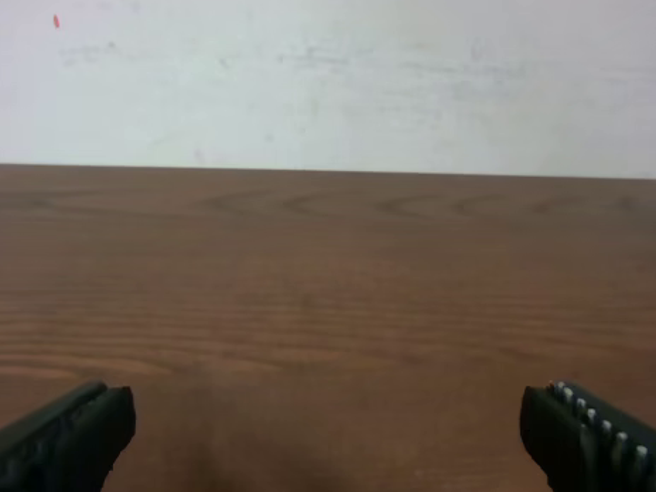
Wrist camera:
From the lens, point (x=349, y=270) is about 42.7 cm away.
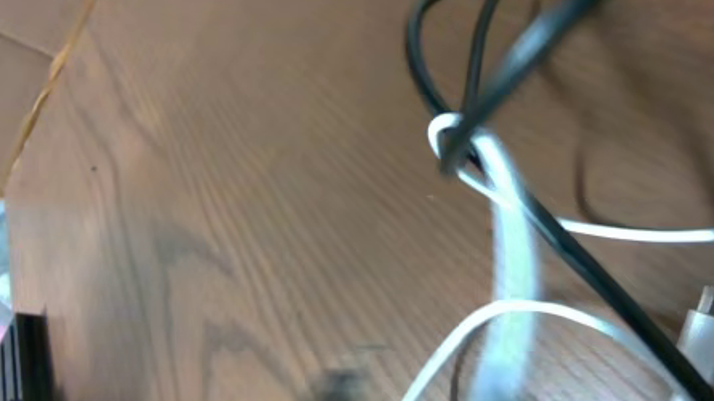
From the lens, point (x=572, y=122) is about 16.6 cm away.
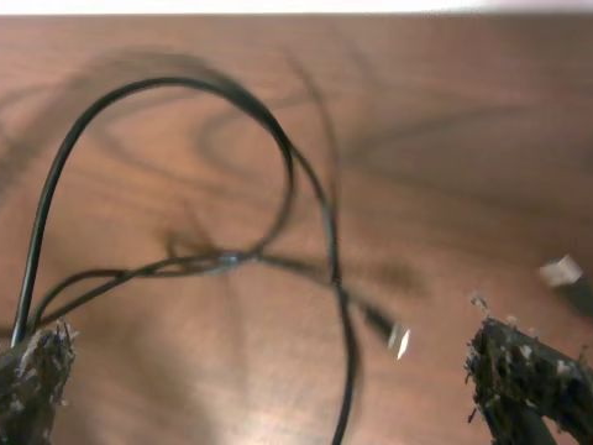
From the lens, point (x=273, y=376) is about 23.6 cm away.
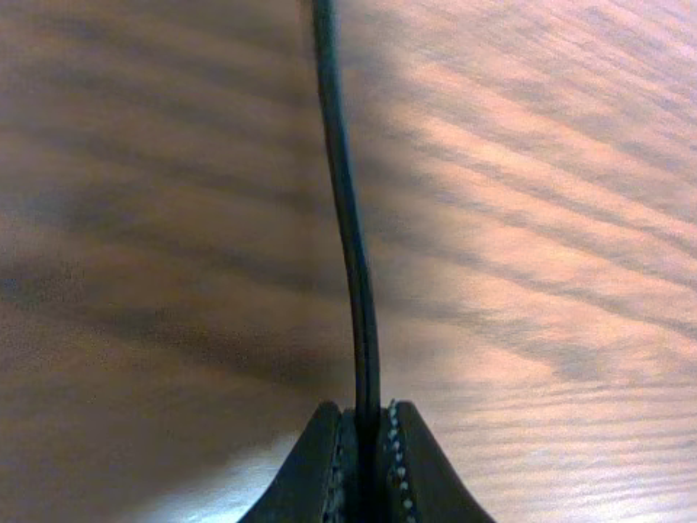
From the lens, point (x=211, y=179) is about 9.6 cm away.
